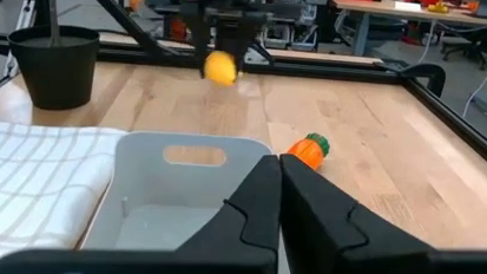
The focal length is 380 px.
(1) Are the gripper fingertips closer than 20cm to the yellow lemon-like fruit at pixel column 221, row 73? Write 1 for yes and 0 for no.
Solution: 0
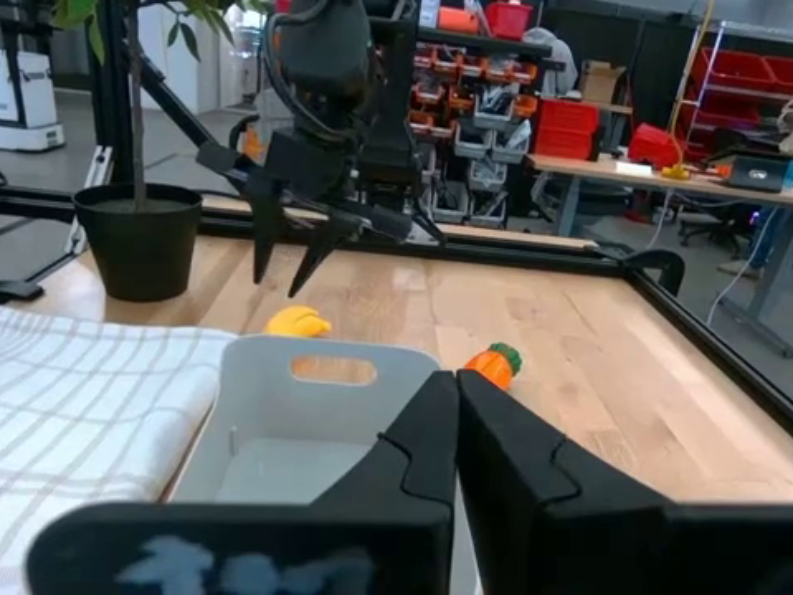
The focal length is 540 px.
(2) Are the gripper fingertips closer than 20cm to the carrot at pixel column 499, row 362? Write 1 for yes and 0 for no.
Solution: 0
